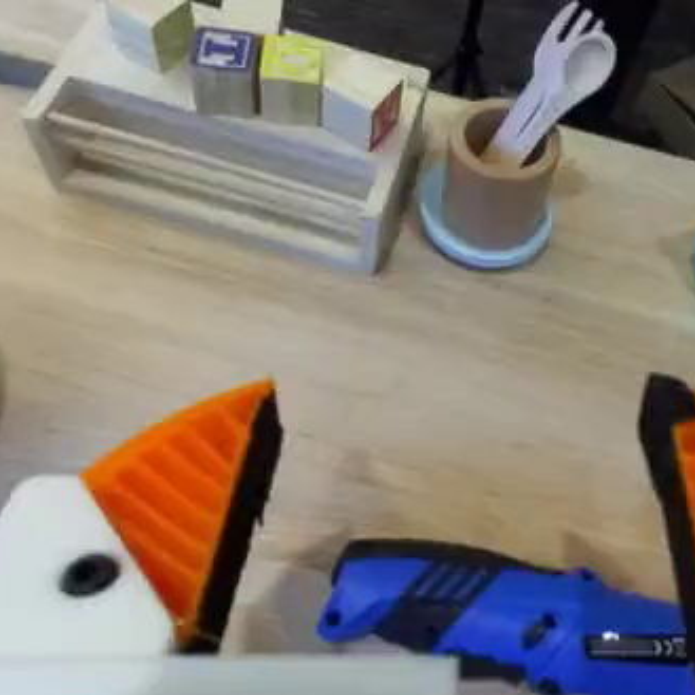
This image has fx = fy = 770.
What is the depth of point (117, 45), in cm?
40.6
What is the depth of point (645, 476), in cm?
39.6
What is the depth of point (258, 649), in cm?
33.1
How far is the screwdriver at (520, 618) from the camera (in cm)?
31.3
